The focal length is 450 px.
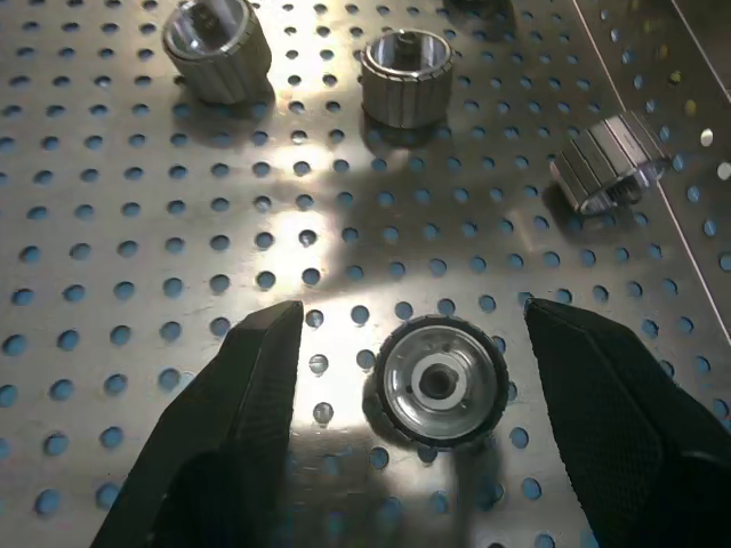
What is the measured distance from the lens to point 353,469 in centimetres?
12.8

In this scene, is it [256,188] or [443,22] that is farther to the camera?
[443,22]

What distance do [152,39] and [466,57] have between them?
0.14 m

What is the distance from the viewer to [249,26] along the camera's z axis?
6.22 inches

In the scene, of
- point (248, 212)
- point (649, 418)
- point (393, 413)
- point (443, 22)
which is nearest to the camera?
point (649, 418)

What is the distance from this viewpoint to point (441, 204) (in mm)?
168

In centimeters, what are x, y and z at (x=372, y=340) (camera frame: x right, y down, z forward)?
(0.2, 2.0, 14.5)

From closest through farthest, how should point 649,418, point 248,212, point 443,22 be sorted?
1. point 649,418
2. point 248,212
3. point 443,22

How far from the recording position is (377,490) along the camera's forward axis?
12.7cm

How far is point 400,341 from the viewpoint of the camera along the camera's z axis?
119 millimetres

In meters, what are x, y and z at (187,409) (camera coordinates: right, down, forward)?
(-0.027, 0.020, 0.066)

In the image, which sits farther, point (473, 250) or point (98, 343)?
point (473, 250)

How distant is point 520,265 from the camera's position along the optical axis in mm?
162

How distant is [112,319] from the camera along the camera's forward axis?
0.14 meters

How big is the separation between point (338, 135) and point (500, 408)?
0.12 m

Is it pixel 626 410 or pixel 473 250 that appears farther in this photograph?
pixel 473 250

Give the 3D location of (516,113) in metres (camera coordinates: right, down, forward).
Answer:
(0.065, -0.071, 0.190)

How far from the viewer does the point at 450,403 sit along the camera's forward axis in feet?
0.37

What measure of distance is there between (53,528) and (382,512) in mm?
88

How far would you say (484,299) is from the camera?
156 millimetres

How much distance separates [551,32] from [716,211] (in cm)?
11.4

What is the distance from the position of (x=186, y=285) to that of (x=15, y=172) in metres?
0.08

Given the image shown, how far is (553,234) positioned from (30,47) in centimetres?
22.2
